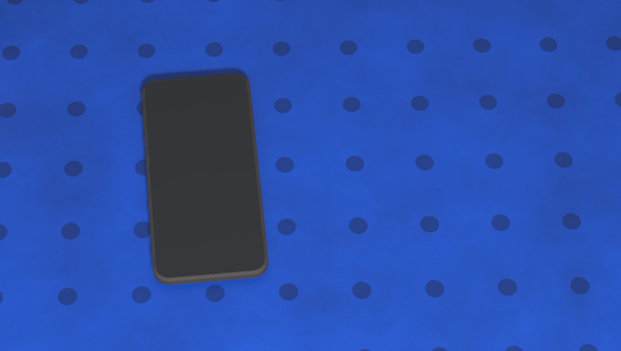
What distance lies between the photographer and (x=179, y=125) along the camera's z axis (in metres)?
1.009

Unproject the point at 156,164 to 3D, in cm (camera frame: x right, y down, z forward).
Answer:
(-9.7, -0.7, 99.4)

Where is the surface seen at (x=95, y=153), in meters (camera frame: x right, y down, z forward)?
(-0.137, -0.014, 1.007)

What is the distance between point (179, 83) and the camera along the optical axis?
102.4cm

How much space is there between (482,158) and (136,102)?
0.227 m

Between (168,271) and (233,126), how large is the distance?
0.110 metres

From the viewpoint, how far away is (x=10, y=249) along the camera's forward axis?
97.1 centimetres

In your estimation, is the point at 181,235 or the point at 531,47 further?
the point at 531,47

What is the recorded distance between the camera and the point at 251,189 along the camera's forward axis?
0.987 metres

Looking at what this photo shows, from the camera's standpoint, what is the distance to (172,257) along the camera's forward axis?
3.156 feet

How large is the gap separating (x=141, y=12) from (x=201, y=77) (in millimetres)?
71

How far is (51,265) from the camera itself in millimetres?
967

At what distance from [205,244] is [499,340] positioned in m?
0.187

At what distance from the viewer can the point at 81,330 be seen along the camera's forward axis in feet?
3.103

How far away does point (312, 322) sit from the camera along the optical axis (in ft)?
3.122

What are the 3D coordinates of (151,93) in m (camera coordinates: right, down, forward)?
(-0.103, -0.053, 1.020)

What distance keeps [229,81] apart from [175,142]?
0.057m

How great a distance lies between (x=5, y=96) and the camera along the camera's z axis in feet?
3.366

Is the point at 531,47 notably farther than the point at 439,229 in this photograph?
Yes

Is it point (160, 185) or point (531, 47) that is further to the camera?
point (531, 47)

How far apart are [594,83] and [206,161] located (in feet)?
0.859
